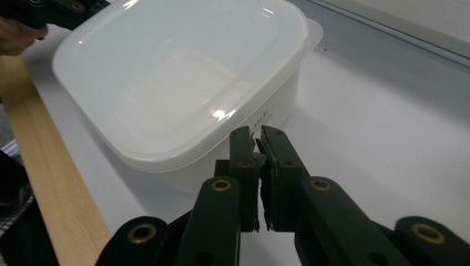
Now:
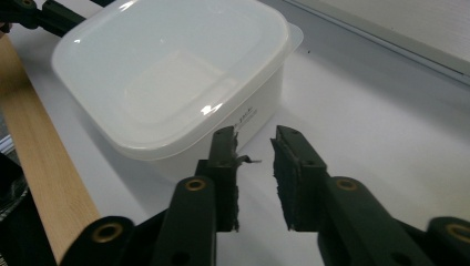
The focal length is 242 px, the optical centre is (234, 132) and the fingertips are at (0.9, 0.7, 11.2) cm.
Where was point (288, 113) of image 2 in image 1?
[304, 116]
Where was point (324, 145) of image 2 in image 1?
[342, 150]
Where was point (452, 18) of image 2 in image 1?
out of view
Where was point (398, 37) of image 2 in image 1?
[424, 31]
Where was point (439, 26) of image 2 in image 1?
out of view
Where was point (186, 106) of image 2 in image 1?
[197, 112]
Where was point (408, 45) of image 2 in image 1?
[436, 40]
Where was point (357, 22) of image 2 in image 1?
[378, 16]
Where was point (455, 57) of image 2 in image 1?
out of view
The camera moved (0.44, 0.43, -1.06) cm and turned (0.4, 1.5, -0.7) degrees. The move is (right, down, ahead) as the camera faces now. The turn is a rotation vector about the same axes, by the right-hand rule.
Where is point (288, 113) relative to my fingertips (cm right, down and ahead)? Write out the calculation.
Match in image 1: (304, 116)
Lens distortion: small
Corrected for the turn = (304, 116) rotated by (-0.4, -1.5, 0.7) degrees = (297, 119)
Parallax in x = 297 − 288 = 9 px, too small to triangulate
Estimated depth ≈ 17.7 cm
Right of the camera = (x − centre x) × depth ÷ focal length = (288 − 234) × 17.7 ÷ 242 = 3.9 cm
Down from the camera = (y − centre y) × depth ÷ focal length = (113 − 132) × 17.7 ÷ 242 = -1.4 cm
Offset = (right, down, depth) − fingertips = (3.9, -1.4, 17.7) − (0.9, 0.7, 11.2) = (3.0, -2.1, 6.5) cm
Between the fingers? no
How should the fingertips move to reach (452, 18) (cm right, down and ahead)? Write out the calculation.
Match in image 1: out of view, so can't triangulate
Estimated depth ≈ 17.7 cm
Right of the camera ≈ 16.1 cm
Down from the camera ≈ -8.4 cm
Offset = (right, down, depth) − fingertips = (16.1, -8.4, 17.7) − (0.9, 0.7, 11.2) = (15.2, -9.1, 6.5) cm
Between the fingers? no
